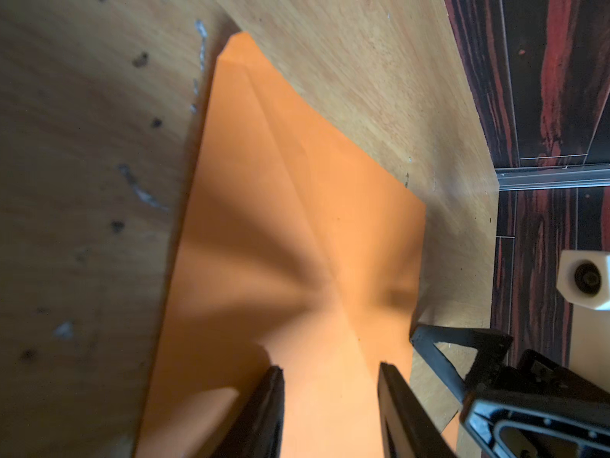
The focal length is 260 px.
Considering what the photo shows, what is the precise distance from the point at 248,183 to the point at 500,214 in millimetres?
725

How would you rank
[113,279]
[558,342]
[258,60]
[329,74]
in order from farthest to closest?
[558,342]
[329,74]
[258,60]
[113,279]

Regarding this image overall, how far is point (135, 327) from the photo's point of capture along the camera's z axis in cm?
6.8

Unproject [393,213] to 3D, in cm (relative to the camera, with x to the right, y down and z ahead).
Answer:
(6.1, -1.0, 16.9)

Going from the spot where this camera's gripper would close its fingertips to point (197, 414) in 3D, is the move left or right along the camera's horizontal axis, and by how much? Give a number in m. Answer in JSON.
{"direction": "left", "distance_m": 0.040}

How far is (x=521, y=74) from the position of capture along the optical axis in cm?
33.2

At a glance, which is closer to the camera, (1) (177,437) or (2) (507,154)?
(1) (177,437)

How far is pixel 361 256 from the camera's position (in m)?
0.142

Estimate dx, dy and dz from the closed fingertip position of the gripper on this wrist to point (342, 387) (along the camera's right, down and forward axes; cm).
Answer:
(1.1, 2.5, 3.6)

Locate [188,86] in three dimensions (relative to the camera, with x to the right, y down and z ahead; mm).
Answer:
(-32, -37, 75)

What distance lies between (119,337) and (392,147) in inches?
6.46

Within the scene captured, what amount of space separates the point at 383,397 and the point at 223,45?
0.403 feet

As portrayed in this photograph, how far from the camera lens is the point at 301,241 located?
10.8 cm

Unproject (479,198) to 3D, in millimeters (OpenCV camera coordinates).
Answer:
(285, -47, 396)

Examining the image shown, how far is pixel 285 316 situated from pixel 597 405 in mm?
152

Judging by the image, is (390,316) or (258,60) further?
(390,316)

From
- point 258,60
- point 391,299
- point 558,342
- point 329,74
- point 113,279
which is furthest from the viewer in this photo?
point 558,342

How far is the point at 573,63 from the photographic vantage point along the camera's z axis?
0.979ft

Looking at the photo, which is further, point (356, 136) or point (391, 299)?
point (391, 299)

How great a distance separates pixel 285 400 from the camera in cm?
10.2

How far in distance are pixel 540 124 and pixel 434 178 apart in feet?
1.187

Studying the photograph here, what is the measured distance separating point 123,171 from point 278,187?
4.7 centimetres

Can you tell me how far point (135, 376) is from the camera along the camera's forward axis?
0.068 m

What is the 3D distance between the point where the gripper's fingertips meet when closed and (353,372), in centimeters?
5.1

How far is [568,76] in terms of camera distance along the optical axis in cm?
31.6

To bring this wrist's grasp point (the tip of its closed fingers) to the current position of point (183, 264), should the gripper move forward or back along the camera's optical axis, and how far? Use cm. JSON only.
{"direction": "back", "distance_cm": 1.9}
